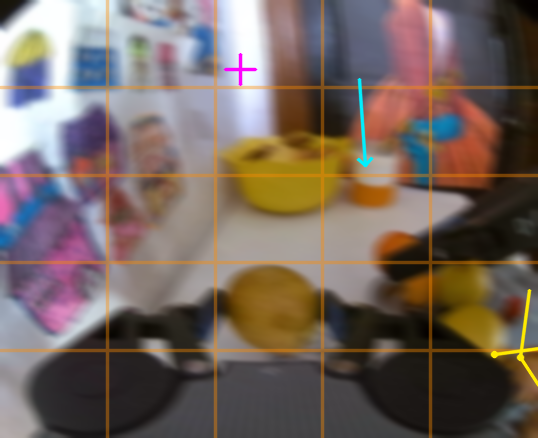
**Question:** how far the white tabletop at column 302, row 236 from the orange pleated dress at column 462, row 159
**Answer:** 0.724 m

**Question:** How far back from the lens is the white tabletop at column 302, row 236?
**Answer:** 0.338 m

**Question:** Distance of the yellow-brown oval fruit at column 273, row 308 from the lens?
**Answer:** 0.127 m

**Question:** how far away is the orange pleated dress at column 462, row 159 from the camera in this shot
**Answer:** 0.635 m

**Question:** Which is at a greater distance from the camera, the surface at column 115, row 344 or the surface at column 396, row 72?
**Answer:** the surface at column 396, row 72

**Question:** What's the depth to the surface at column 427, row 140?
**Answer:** 0.293 m

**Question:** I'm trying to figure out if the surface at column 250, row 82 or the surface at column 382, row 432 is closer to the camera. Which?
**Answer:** the surface at column 382, row 432

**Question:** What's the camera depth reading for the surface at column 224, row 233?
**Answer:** 0.357 m

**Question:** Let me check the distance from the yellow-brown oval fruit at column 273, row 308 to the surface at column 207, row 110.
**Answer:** 0.318 m

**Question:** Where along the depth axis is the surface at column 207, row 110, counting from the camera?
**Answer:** 0.333 m

